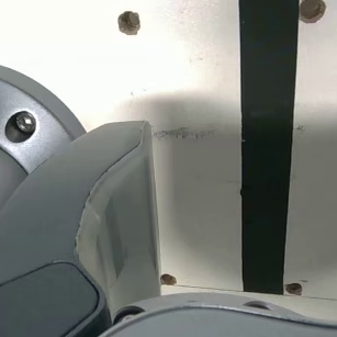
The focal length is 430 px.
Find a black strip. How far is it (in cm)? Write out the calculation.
Pixel: (269, 132)
Endpoints: (241, 135), (292, 137)
Size in pixels = sqrt((292 - 241)**2 + (137 - 135)**2) = 51 px
Real size ~ 2.0 cm
Distance = focal length * real size / size in pixels = 430 * 2.0 / 51 = 16.9 cm
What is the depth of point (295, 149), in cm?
17.3
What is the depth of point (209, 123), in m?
0.18
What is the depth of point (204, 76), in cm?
16.5
